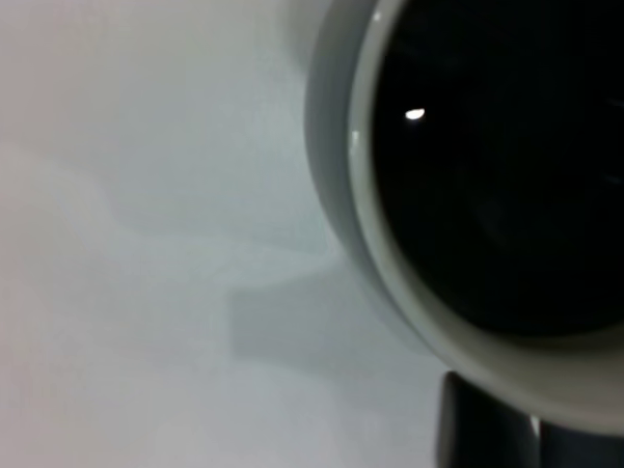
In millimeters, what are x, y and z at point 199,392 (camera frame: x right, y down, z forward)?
(-36, 51, 202)

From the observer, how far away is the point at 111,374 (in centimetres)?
20.1

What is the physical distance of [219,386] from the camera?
20.2 centimetres

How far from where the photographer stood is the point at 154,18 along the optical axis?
17.9 cm

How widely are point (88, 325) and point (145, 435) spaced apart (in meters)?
0.04

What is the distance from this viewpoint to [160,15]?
179 mm

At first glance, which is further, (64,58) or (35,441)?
(35,441)

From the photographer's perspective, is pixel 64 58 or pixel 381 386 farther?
pixel 381 386

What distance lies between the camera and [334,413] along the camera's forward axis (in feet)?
0.67

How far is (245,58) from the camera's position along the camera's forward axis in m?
0.18

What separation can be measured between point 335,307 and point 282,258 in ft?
0.07

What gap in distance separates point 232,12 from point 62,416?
5.35 inches

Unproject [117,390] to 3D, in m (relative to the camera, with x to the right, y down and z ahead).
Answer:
(-0.062, 0.050, 0.202)

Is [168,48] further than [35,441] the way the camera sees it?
No

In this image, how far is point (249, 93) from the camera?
7.20 inches

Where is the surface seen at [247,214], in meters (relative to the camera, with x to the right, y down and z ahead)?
(-0.019, -0.006, 0.190)

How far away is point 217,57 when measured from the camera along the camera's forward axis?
181 millimetres

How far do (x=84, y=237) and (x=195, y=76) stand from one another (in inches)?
2.32

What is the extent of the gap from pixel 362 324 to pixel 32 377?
0.11 metres

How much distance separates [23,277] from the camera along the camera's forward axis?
19.4 centimetres
